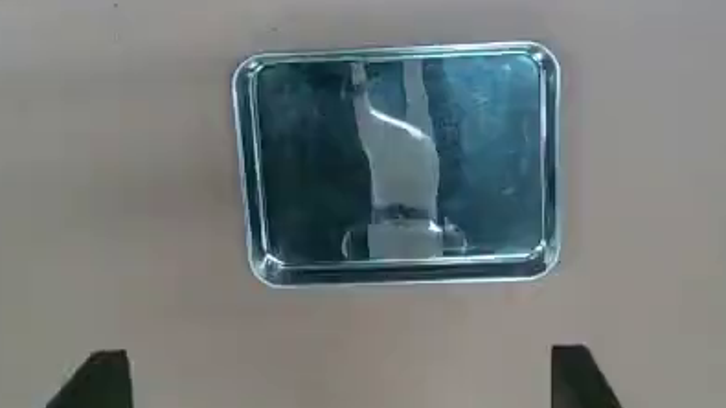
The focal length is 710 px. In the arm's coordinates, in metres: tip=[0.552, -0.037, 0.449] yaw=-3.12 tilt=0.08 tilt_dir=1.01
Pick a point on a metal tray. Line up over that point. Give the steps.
Metal tray: at (399, 164)
Going straight down, the gripper lands at: (401, 71)
Offset right in the picture ~ -0.003 m
Offset up in the picture ~ -0.080 m
Picture right, in the arm's axes = (cos(yaw), sin(yaw)) = (cos(-3.12), sin(-3.12)) = (-1.000, -0.022)
Picture up, in the arm's axes = (-sin(yaw), cos(yaw)) = (0.022, -1.000)
Move = offset right * picture right + offset up * picture up = -0.003 * (-1.000, -0.022) + (-0.080) * (0.022, -1.000) = (0.001, 0.080) m
Goal = tip + move = (0.552, -0.037) + (0.001, 0.080) = (0.553, 0.043) m
Distance to move = sqrt(0.001**2 + 0.080**2) = 0.080 m
Lined up already (within 0.02 m)? 0.080 >= 0.02, so no
